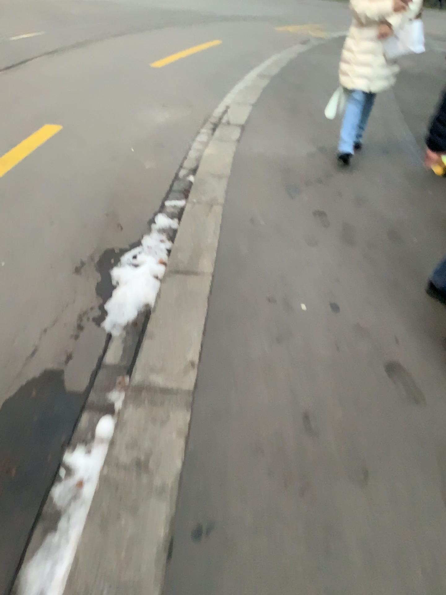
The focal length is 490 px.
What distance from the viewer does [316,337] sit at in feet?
6.72

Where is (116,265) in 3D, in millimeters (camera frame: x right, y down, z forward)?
(-559, -138, 2588)

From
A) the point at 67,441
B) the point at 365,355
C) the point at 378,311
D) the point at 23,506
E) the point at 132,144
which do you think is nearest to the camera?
the point at 23,506

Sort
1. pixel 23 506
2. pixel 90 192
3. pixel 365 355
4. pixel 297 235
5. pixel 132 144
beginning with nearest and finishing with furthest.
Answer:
pixel 23 506
pixel 365 355
pixel 297 235
pixel 90 192
pixel 132 144

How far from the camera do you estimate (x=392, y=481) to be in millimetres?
1497

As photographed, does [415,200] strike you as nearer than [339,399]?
No

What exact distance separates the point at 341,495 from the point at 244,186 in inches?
93.4

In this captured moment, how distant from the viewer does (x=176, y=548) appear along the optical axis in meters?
1.29

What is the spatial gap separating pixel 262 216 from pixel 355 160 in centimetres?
143

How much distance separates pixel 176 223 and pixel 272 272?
82cm

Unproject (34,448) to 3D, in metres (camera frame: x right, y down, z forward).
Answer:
(-0.62, 0.52, 1.63)

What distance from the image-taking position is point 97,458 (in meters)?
1.61

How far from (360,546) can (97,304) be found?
1.50 meters

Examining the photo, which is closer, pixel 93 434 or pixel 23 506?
pixel 23 506

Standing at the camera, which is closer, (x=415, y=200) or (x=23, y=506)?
(x=23, y=506)

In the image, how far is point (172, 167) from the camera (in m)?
3.84

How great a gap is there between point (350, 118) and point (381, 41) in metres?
0.54

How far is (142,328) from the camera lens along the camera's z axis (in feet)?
7.21

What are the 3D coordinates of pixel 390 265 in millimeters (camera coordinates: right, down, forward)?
(884, -137, 2578)

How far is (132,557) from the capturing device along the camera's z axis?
127 cm

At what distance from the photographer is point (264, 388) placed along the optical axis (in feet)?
5.86

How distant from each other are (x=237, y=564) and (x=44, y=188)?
2.80 metres

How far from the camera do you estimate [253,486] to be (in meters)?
1.45
